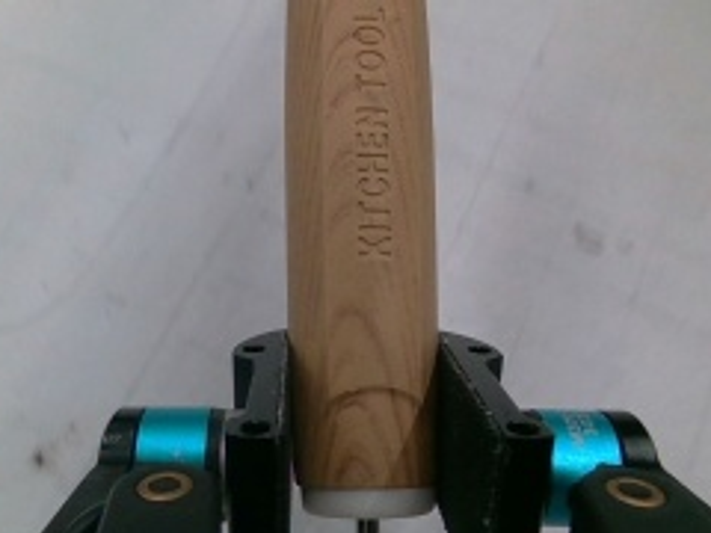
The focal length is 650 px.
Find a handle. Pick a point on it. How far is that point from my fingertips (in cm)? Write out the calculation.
Where the fingertips would meet: pixel (354, 398), depth ~ 11.4 cm
Handle: pixel (356, 54), depth ~ 8.8 cm
Forward = object depth - fingertip depth = 8.8 - 11.4 = -2.6 cm
Right of the fingertips ~ -0.2 cm
Down from the fingertips ~ -4.9 cm
Total distance = sqrt(forward**2 + right**2 + down**2) = sqrt((-2.6)**2 + (-0.2)**2 + (-4.9)**2) = 5.6 cm
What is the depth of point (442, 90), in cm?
18.1
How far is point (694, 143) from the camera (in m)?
0.177
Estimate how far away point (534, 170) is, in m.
0.174
